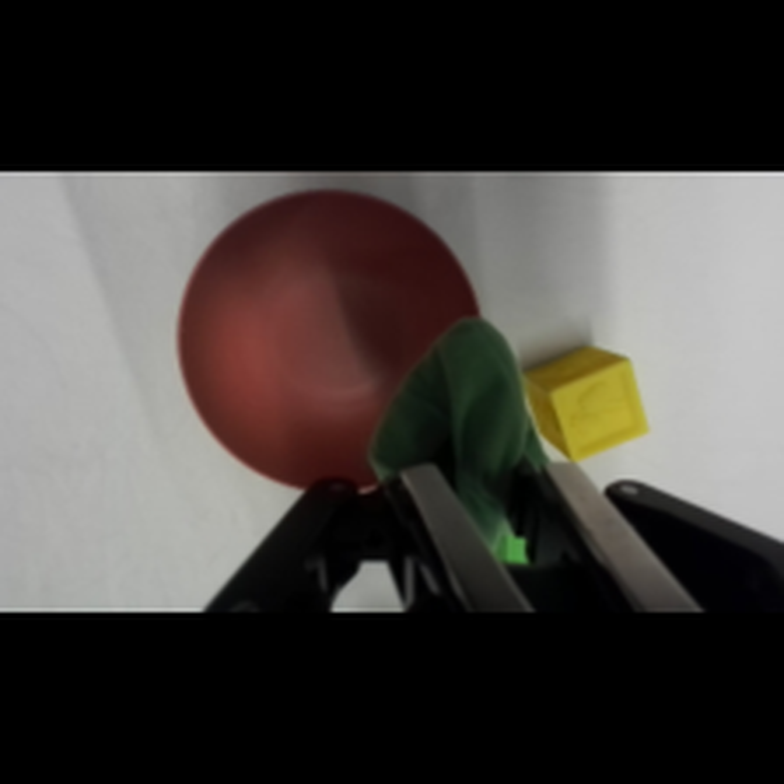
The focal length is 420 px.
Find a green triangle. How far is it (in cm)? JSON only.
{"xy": [460, 411], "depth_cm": 13.0}
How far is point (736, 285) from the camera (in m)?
0.313
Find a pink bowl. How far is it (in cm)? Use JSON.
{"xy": [316, 341], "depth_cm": 29.6}
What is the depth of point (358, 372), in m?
0.305
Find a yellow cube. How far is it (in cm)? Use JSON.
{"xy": [589, 400], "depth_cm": 27.7}
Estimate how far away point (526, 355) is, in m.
0.315
